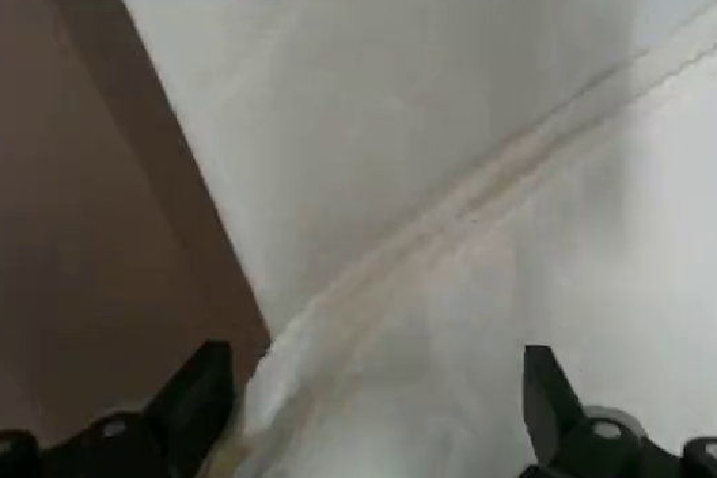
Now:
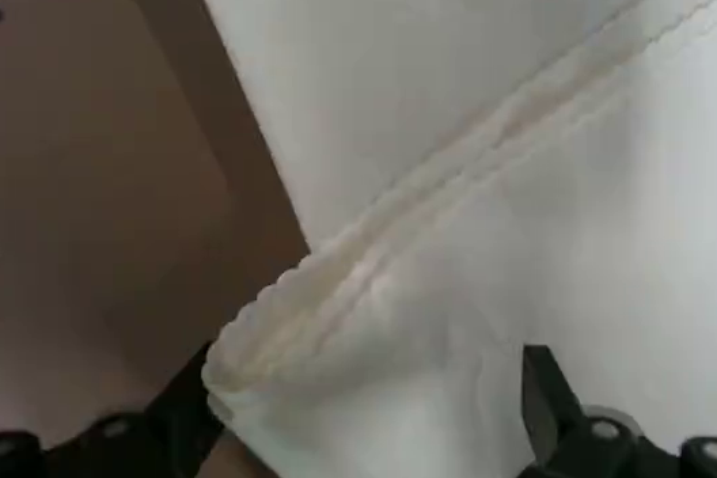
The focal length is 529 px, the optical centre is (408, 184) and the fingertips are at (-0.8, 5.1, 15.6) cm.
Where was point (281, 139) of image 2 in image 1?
[244, 231]
